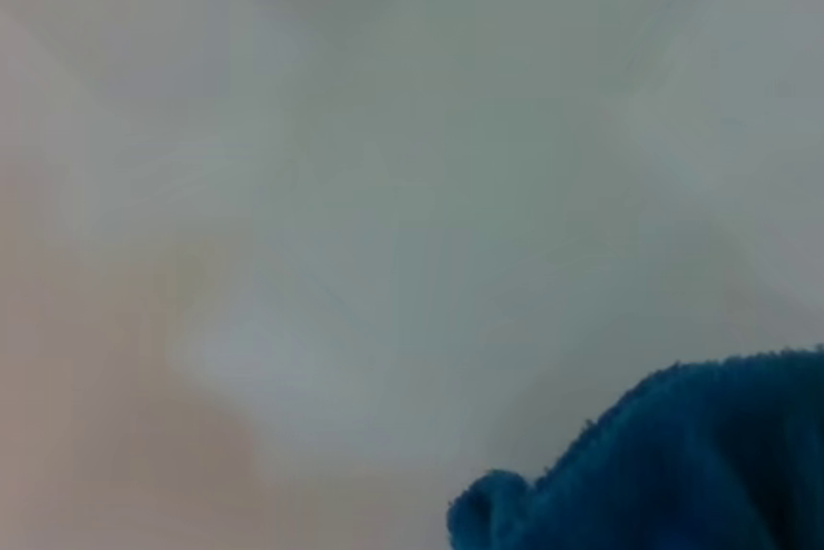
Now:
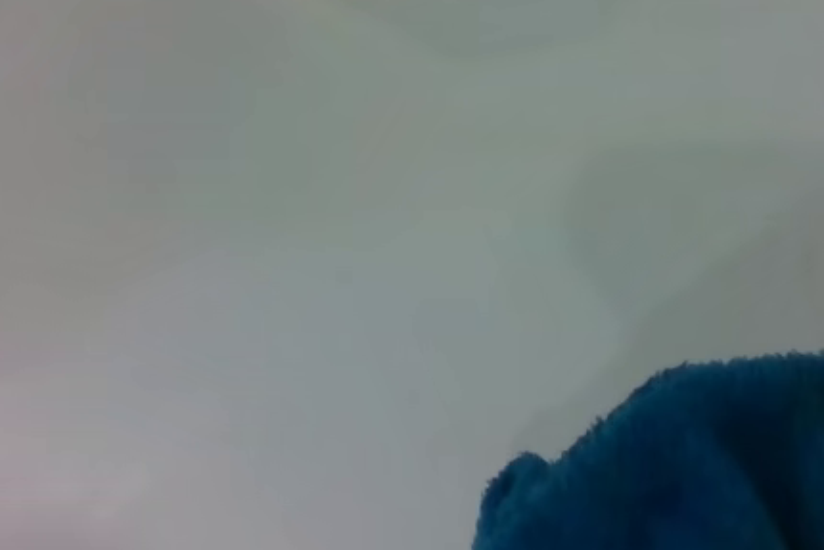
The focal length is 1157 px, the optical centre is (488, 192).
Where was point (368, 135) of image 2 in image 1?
[8, 217]
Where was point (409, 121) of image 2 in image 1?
[67, 205]
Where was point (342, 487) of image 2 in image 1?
out of view
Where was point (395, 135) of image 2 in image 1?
[46, 223]
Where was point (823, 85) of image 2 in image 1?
[594, 232]
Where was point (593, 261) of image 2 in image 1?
[294, 450]
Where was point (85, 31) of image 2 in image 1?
out of view
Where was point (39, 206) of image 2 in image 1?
out of view
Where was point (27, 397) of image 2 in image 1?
out of view
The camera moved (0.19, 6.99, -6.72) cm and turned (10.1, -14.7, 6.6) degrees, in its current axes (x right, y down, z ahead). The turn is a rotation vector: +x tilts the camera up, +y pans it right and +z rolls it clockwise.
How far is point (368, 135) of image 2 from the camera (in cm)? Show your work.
In image 1: (8, 217)
Lens distortion: small
Corrected for the turn = (8, 217) rotated by (-10.1, 14.7, -6.6) degrees = (339, 452)
Disparity in y = 452 - 135 = 317 px
Pixels from centre = 452 - 192 = 260 px
Depth = (focal length · move down - pixels from centre · move ahead) / disparity = (1157 · 6.99 - 260 · (-6.72)) / 317 = (8087.43 - (-1747.2)) / 317 = 9834.63 / 317 = 31.0 cm
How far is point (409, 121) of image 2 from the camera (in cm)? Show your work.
In image 1: (67, 205)
Lens distortion: small
Corrected for the turn = (67, 205) rotated by (-10.1, 14.7, -6.6) degrees = (391, 436)
Disparity in y = 436 - 121 = 315 px
Pixels from centre = 436 - 192 = 244 px
Depth = (focal length · move down - pixels from centre · move ahead) / disparity = (1157 · 6.99 - 244 · (-6.72)) / 315 = (8087.43 - (-1639.68)) / 315 = 9727.11 / 315 = 30.9 cm
